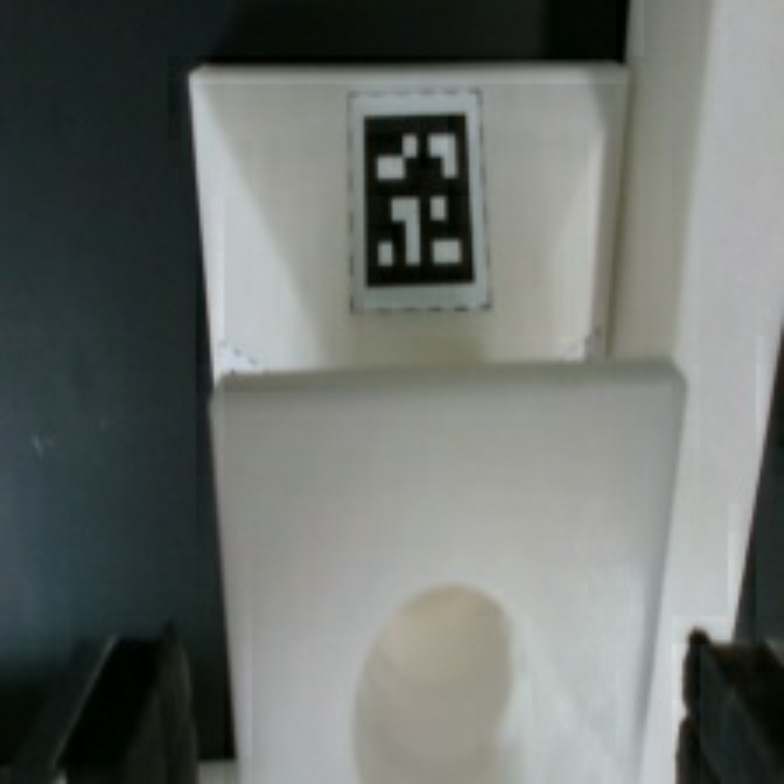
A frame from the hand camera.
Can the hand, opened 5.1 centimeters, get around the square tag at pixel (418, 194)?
yep

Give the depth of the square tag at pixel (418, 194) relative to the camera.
roughly 10.8 centimeters

